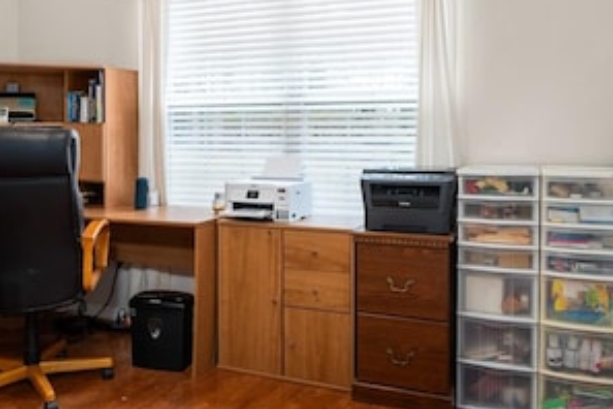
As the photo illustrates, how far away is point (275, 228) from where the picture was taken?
288cm

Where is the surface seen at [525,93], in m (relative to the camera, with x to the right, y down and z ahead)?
(1.06, -0.55, 2.81)

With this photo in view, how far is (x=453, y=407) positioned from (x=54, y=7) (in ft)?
11.3

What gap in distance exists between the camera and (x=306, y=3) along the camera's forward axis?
3.19 m

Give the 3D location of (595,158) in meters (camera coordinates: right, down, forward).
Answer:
(1.34, -0.23, 2.72)

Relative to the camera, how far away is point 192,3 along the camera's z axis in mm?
3453

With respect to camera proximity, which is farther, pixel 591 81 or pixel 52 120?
pixel 52 120

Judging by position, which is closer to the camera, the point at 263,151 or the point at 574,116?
the point at 574,116

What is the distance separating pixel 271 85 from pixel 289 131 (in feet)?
0.96

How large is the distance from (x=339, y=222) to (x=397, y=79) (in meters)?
0.82

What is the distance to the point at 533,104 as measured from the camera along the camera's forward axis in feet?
9.17

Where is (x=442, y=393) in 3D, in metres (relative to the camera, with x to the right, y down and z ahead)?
(0.58, 0.80, 2.60)

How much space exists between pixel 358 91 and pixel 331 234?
859 mm

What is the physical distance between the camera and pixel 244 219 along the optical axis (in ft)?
9.74

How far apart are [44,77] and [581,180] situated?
10.4ft

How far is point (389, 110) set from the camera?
308cm

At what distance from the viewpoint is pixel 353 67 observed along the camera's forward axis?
10.3 ft

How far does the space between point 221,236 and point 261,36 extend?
1.22 metres

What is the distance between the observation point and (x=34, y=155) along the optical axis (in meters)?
2.30

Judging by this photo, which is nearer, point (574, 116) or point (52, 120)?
point (574, 116)

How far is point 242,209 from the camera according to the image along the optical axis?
9.76 ft
